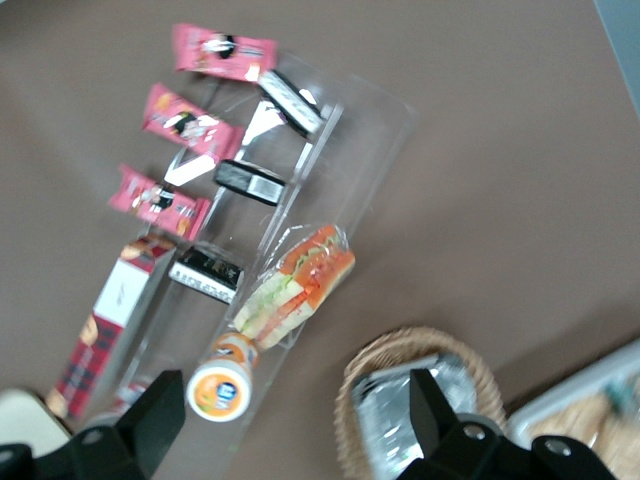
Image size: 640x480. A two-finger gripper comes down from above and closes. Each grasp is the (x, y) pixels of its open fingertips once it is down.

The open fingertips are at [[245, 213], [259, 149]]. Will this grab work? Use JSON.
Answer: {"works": true}

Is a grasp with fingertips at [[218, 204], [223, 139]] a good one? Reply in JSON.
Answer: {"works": true}

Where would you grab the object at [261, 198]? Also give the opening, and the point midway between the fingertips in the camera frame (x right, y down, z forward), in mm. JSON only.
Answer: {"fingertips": [[246, 203], [262, 159]], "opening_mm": 53, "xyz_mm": [-78, -66, 431]}

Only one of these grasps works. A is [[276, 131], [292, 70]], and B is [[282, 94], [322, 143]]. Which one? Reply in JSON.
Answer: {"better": "A", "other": "finger_hits_object"}

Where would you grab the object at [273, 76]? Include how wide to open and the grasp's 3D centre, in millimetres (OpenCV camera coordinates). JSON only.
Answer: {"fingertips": [[277, 128], [310, 92]], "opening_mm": 53, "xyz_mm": [-34, -143, 421]}

